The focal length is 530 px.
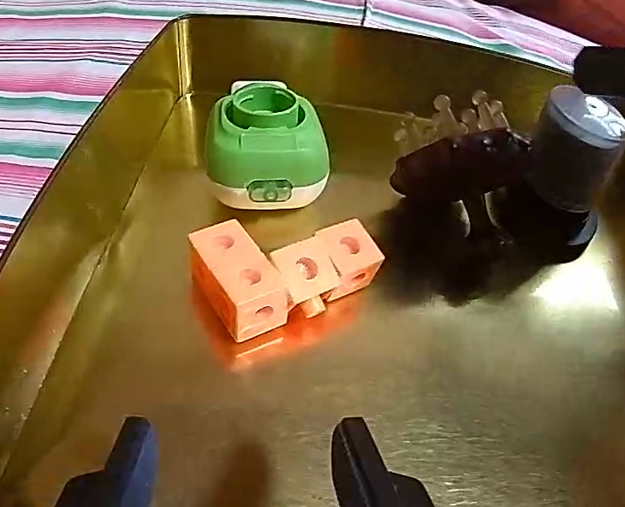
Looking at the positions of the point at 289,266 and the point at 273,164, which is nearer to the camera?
the point at 289,266

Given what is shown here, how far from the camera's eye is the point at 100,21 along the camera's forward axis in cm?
35.1

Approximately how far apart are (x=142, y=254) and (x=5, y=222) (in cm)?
7.2

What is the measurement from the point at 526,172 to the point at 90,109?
9.14 inches

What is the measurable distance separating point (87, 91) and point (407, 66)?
0.612ft

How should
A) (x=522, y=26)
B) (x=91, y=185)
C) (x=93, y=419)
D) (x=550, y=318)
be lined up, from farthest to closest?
(x=522, y=26), (x=550, y=318), (x=91, y=185), (x=93, y=419)

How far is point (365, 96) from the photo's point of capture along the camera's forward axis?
283 millimetres

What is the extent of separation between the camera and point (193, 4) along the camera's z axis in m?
0.38

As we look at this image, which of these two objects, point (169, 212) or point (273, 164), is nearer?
point (273, 164)

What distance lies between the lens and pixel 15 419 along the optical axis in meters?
0.15

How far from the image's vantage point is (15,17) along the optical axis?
0.36m

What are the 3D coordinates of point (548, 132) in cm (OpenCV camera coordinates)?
(10.4, -5.3, 21.1)

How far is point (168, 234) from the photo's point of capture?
8.43 inches

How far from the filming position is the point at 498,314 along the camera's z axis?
0.21 metres

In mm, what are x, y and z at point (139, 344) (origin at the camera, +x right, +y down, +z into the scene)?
(-62, 33, 178)

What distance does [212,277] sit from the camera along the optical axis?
0.560 feet

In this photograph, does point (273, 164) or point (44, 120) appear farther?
point (44, 120)

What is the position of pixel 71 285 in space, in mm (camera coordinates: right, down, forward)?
(-90, 12, 182)

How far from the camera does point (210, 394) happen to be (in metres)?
0.17

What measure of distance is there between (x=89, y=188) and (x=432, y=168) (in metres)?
0.13

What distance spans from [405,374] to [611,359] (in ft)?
0.32

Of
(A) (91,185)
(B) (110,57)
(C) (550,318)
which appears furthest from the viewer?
(B) (110,57)

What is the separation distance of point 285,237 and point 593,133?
0.14 metres
